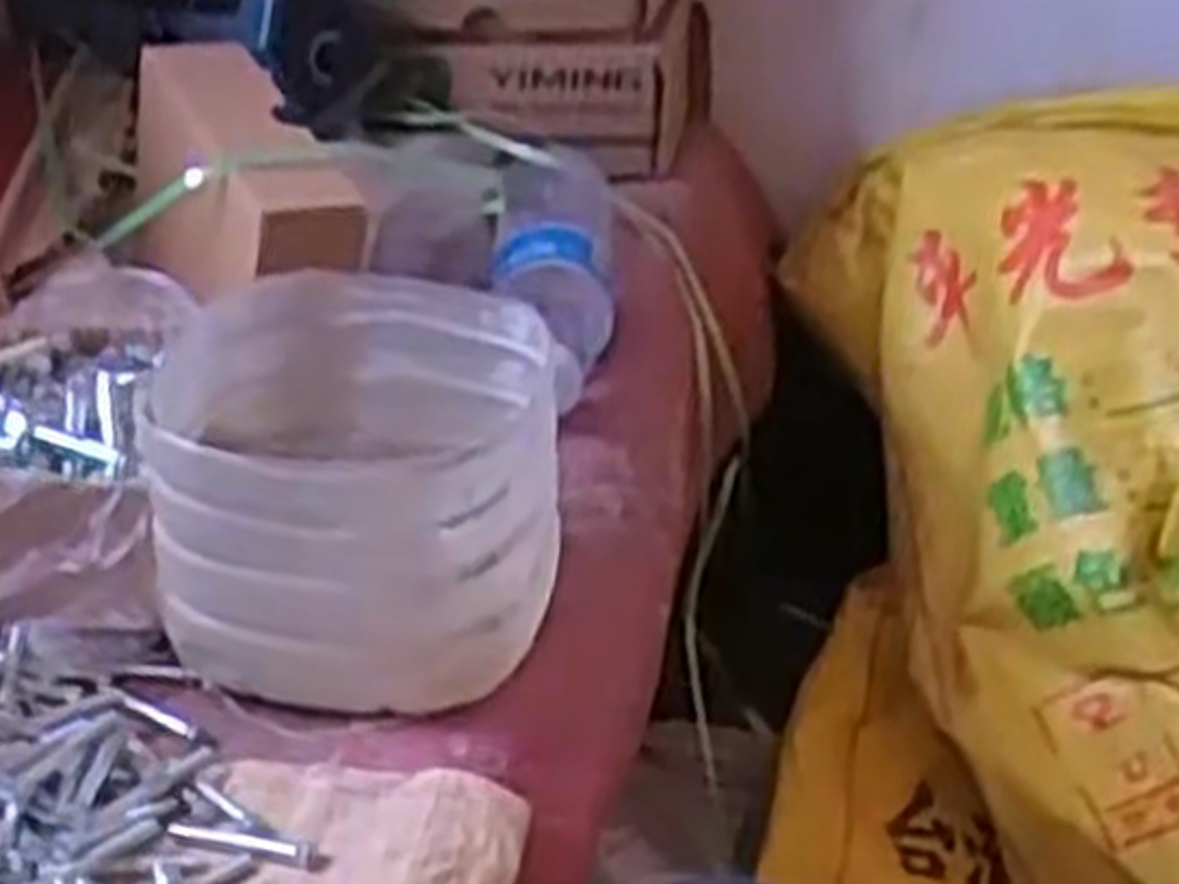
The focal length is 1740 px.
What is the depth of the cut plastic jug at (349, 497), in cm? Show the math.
Edge pixels: (349, 275), (349, 716)
Physical size ≈ 17.8 cm
Size in pixels = 716 − 275 = 441 px
Distance = focal length × physical size / size in pixels = 1740 × 17.8 / 441 = 70.2 cm
